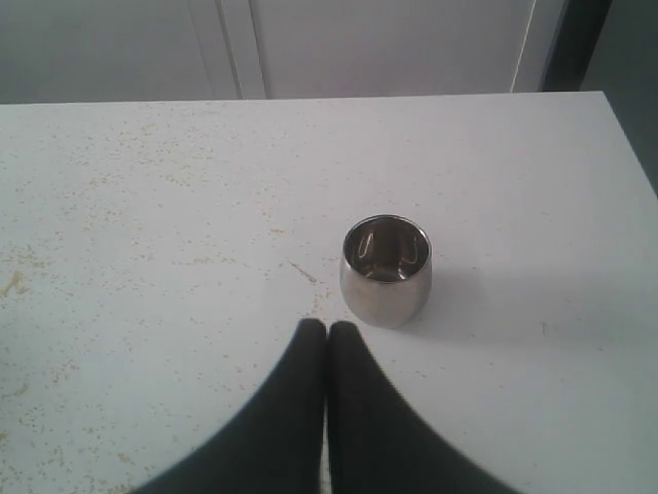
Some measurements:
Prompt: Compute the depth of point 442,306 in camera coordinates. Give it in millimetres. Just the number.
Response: 449

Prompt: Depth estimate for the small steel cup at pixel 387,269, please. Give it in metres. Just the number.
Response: 0.471

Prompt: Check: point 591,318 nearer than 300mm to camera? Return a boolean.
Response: False

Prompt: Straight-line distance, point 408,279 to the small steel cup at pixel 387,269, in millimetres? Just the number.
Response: 84

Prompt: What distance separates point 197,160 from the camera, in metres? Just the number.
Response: 0.610

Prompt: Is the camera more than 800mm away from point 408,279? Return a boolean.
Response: False

